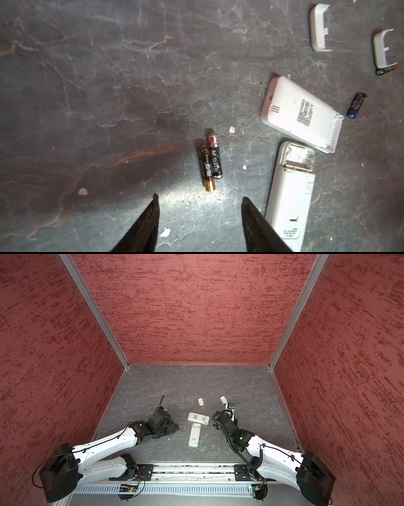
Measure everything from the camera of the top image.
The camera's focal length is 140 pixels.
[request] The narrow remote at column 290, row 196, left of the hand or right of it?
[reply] I'm going with right.
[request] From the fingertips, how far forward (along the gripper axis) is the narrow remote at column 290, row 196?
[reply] Approx. 0.050 m.
